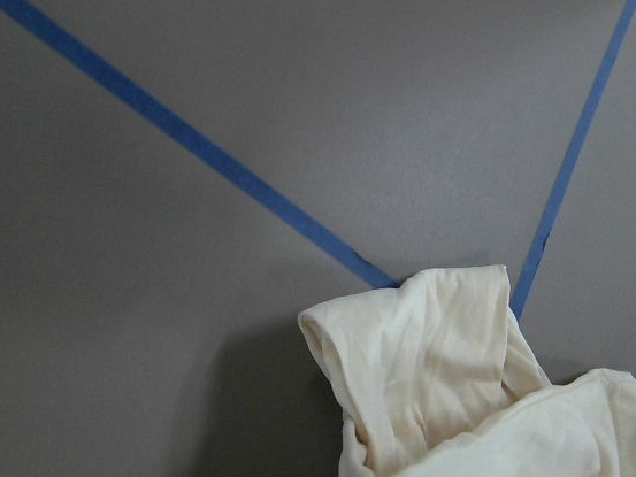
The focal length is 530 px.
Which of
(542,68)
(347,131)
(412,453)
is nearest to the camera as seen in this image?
(412,453)

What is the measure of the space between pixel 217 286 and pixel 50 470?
9.2 cm

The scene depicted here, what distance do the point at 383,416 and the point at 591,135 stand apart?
246 millimetres

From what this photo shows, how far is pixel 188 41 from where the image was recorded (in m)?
0.259

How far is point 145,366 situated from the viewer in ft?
0.713

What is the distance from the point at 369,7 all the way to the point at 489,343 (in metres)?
0.199

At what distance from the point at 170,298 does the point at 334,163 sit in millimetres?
106

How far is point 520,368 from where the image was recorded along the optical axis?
0.918 ft

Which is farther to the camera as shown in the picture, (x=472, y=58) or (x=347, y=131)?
(x=472, y=58)

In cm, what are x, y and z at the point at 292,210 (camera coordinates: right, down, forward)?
(-1.2, -1.3, 25.8)

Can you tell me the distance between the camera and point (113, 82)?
24.1 centimetres

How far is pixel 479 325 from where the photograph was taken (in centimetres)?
27.1

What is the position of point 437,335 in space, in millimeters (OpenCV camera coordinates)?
(58, 47, 261)

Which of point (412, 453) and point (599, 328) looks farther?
point (599, 328)

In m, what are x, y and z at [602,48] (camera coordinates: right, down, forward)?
(0.205, -0.137, 0.382)

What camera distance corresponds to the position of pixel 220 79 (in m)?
0.261

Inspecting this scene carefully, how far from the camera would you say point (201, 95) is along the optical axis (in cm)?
25.5

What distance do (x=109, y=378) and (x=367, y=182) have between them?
15.3cm

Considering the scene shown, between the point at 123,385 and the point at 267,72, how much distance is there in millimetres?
163

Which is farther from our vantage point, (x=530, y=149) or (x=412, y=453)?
(x=530, y=149)

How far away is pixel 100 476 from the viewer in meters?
0.202

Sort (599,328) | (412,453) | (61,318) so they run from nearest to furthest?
(61,318) < (412,453) < (599,328)

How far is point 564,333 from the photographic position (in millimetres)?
303
